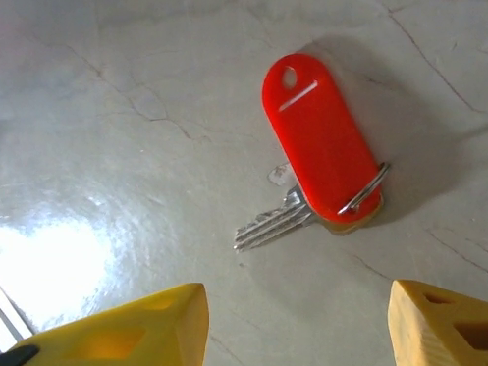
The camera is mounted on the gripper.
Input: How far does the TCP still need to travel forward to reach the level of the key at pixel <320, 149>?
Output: About 0.026 m along the axis.
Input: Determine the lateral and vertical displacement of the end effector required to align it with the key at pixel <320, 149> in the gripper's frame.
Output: Go 0.006 m right and 0.029 m up.
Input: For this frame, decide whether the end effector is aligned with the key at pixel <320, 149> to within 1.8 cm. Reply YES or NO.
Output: NO.
